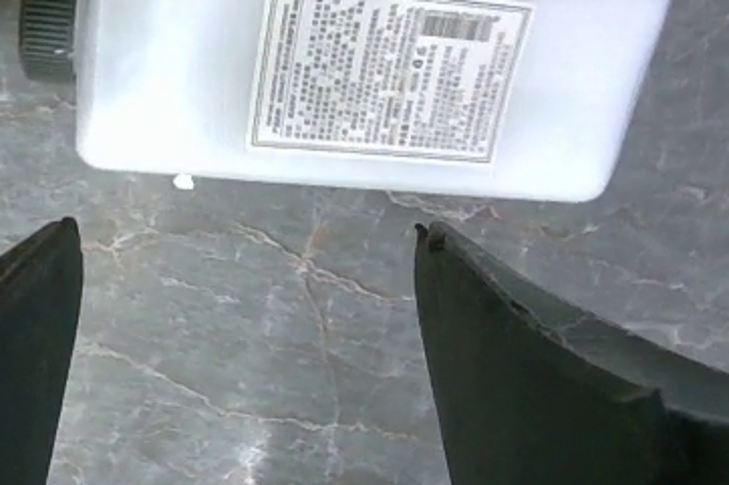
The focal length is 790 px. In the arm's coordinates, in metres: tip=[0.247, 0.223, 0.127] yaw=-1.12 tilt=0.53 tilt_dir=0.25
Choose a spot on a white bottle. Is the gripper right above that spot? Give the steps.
White bottle: at (258, 45)
Spot straight below the gripper: (217, 127)
Error right in the image ≈ 0.012 m
Error up in the image ≈ 0.022 m
Image right, in the arm's axes = (cos(yaw), sin(yaw)) = (cos(-1.12), sin(-1.12)) = (0.436, -0.900)
Image up, in the arm's axes = (-sin(yaw), cos(yaw)) = (0.900, 0.436)
Move = error right * image right + error up * image up = 0.012 * (0.436, -0.900) + 0.022 * (0.900, 0.436) = (0.025, -0.001) m
Target = tip + move = (0.247, 0.223) + (0.025, -0.001) = (0.272, 0.222) m
Distance to move = sqrt(0.025^2 + (-0.001)^2) = 0.025 m
Lined up (within 0.02 m)? 0.025 >= 0.02, so no
